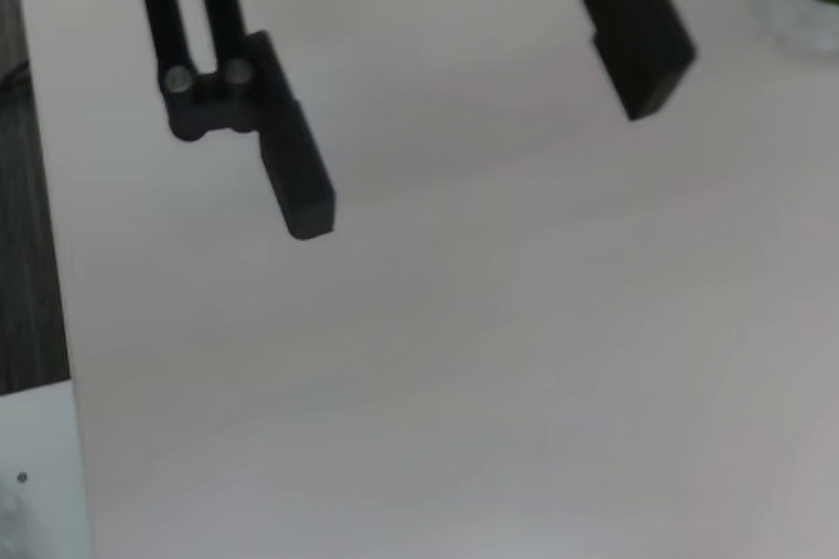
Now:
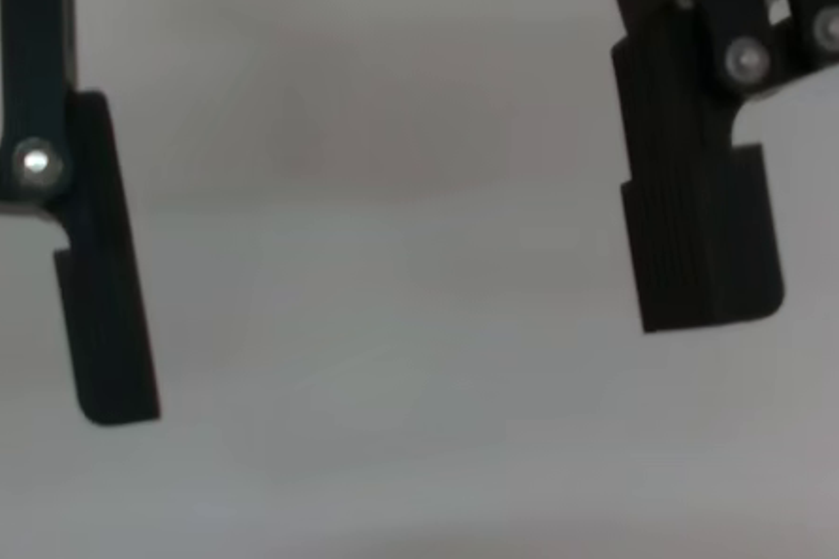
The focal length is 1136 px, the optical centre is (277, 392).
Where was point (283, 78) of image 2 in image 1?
[358, 151]
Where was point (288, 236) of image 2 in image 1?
[378, 251]
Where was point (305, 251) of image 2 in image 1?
[391, 259]
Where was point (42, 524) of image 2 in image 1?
[247, 463]
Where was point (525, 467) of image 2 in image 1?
[562, 372]
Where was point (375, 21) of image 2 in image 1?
[413, 103]
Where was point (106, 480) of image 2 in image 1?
[284, 428]
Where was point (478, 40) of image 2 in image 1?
[484, 102]
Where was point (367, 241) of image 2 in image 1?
[431, 245]
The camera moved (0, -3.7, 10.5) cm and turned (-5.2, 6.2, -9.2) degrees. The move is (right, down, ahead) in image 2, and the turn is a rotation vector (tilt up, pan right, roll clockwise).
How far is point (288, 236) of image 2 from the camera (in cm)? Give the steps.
Match in image 1: (378, 251)
Lens distortion: small
With the camera's turn undone = (378, 251) rotated by (5.2, -6.2, 9.2) degrees = (286, 155)
Shift in y = 155 - 236 = -81 px
Pixels from centre = 155 - 392 = -237 px
Depth = (focal length * move down - pixels from centre * move ahead) / shift = (1136 * (-3.7) - (-237) * 10.5) / (-81) = (-4203.2 - (-2488.5)) / (-81) = -1714.7 / (-81) = 21.2 cm
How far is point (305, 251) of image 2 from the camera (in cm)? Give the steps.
Match in image 1: (391, 259)
Lens distortion: small
With the camera's turn undone = (391, 259) rotated by (5.2, -6.2, 9.2) degrees = (297, 165)
Shift in y = 165 - 251 = -86 px
Pixels from centre = 165 - 392 = -227 px
Depth = (focal length * move down - pixels from centre * move ahead) / shift = (1136 * (-3.7) - (-227) * 10.5) / (-86) = (-4203.2 - (-2383.5)) / (-86) = -1819.7 / (-86) = 21.2 cm
